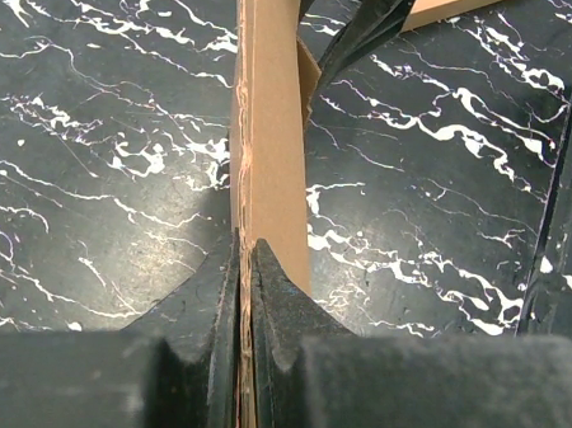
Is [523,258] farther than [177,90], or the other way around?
[523,258]

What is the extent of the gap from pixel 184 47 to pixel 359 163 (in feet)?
0.59

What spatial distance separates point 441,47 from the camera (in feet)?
1.58

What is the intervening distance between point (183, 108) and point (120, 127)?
0.176 feet

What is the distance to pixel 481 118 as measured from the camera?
0.47 m

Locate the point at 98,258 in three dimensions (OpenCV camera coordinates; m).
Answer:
(-0.136, 0.032, 0.354)

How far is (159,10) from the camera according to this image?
1.390 feet

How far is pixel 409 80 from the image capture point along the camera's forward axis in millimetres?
460

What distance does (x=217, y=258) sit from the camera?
123mm

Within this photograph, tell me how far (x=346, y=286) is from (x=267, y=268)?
0.28m

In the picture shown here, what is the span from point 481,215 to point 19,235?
36.8cm

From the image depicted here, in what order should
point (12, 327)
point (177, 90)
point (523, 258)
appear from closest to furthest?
point (12, 327), point (177, 90), point (523, 258)

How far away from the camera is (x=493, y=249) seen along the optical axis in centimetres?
42.9

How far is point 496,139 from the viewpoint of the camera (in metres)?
0.46

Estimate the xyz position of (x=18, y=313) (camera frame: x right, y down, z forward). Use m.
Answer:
(-0.183, 0.068, 0.332)

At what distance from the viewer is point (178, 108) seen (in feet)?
1.32

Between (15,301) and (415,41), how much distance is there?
408 millimetres

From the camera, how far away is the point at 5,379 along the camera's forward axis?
3.1 cm

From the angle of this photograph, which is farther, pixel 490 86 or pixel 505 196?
pixel 490 86

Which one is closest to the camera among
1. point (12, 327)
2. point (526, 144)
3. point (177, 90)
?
point (12, 327)

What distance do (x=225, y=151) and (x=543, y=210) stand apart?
0.28m

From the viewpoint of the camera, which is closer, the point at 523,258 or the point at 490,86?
the point at 523,258

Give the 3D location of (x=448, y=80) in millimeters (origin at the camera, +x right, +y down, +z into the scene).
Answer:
(151, -125, 470)
